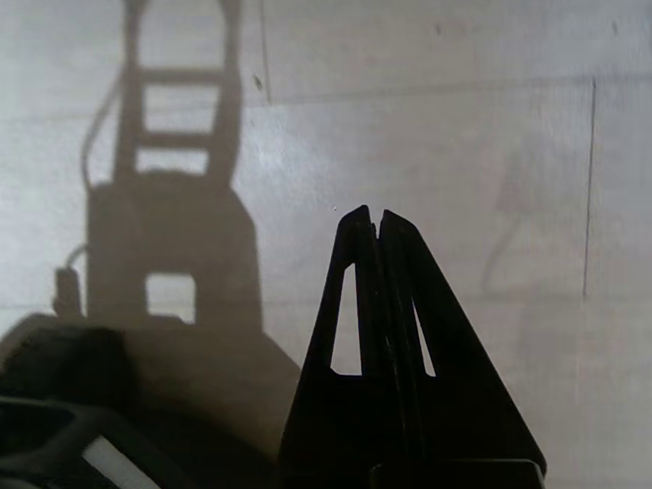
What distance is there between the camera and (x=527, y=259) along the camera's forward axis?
44.5 centimetres

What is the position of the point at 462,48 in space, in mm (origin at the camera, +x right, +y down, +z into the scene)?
(117, -168, 415)

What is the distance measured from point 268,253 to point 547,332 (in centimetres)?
27.8

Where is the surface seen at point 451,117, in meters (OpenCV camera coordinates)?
(0.111, -0.112, 0.429)

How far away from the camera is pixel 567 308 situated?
0.448 meters

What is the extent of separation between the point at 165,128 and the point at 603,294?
43.9 centimetres

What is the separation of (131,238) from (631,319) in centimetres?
49.0

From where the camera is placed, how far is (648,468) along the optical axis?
46.7 centimetres

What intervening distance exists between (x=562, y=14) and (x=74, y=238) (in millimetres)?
507

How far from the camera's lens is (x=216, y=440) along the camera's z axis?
54.0 centimetres

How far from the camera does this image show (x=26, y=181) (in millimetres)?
510

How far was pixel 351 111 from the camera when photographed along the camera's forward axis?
1.452 feet

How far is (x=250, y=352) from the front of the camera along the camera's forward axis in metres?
0.512

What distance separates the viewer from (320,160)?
1.498 ft

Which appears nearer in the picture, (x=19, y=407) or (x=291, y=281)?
(x=19, y=407)

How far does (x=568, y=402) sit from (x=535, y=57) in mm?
322

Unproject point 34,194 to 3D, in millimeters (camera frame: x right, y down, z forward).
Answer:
(-301, -52, 512)

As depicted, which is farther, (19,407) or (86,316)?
(86,316)

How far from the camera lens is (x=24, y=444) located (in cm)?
32.2

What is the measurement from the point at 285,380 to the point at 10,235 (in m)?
0.331
